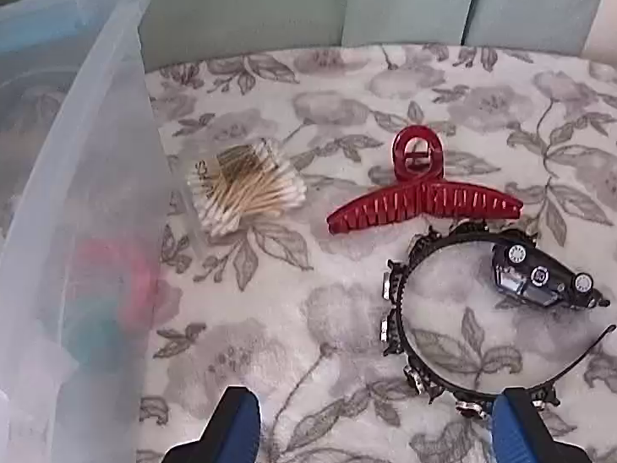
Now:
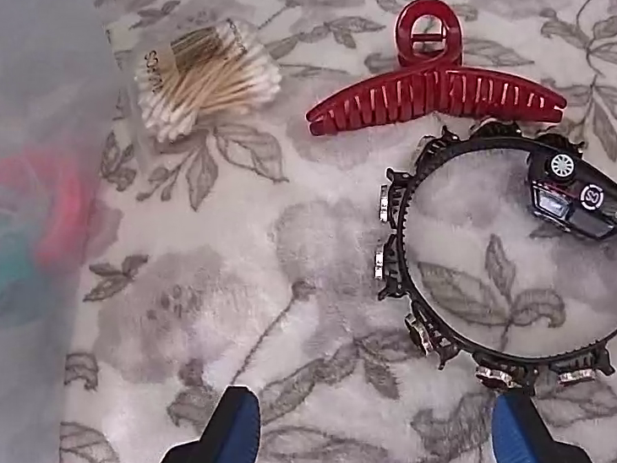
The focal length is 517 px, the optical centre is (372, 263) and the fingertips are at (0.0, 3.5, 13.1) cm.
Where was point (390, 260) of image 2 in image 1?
[391, 327]
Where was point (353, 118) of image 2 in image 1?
[361, 220]
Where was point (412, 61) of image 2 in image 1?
[405, 176]
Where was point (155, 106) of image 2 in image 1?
[209, 209]
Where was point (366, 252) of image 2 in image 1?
[373, 322]
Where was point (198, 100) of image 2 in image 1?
[242, 205]
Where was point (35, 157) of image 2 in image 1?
[106, 241]
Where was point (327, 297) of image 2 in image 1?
[346, 355]
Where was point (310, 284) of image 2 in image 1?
[333, 345]
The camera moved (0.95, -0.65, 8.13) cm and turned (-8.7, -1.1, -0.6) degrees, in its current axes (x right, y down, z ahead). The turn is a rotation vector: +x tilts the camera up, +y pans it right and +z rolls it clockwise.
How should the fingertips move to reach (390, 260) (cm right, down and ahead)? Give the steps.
In image 1: (391, 327)
Lens distortion: too large to triangulate
Depth ≈ 21.5 cm
Right of the camera = (x - centre x) × depth / focal length = (390 - 372) × 21.5 / 517 = 0.7 cm
Down from the camera = (y - centre y) × depth / focal length = (260 - 263) × 21.5 / 517 = -0.1 cm
Offset = (right, down, depth) - fingertips = (0.7, -0.1, 21.5) - (0.0, 3.5, 13.1) = (0.7, -3.6, 8.4) cm
Would closing now pinch that exact spot? no
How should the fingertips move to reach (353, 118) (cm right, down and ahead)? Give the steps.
In image 1: (361, 220)
Lens distortion: too large to triangulate
Depth ≈ 24.6 cm
Right of the camera ≈ -0.9 cm
Down from the camera ≈ -7.1 cm
Offset = (right, down, depth) - fingertips = (-0.9, -7.1, 24.6) - (0.0, 3.5, 13.1) = (-0.9, -10.6, 11.5) cm
Would closing now pinch that exact spot? no
